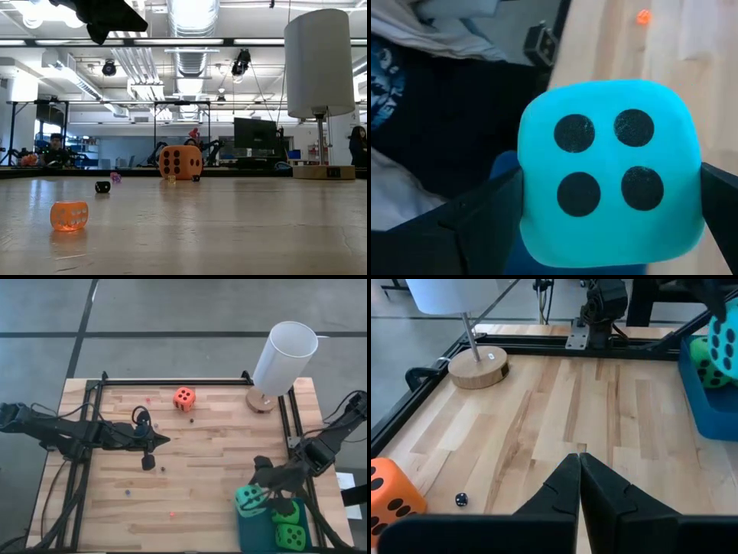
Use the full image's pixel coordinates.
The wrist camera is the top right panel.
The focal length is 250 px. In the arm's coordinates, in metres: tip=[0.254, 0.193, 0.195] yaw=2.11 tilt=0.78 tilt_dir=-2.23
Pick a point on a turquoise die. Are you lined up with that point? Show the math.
Turquoise die: at (608, 172)
Spot straight below the gripper: (615, 178)
Gap right in the picture ≈ 0.000 m
Gap up in the picture ≈ 0.000 m
Picture right, in the arm's axes = (cos(yaw), sin(yaw)) = (cos(2.11), sin(2.11)) = (-0.513, 0.858)
Picture up, in the arm's axes = (-sin(yaw), cos(yaw)) = (-0.858, -0.513)
Move = gap right × picture right + gap up × picture up = 0.000 × (-0.513, 0.858) + 0.000 × (-0.858, -0.513) = (0.000, 0.000) m
New position = tip + move = (0.254, 0.193) + (0.000, 0.000) = (0.254, 0.193) m
Length of the move = √(0.000² + 0.000²) = 0.000 m
Lined up (within 0.02 m)? 0.000 < 0.02, so yes
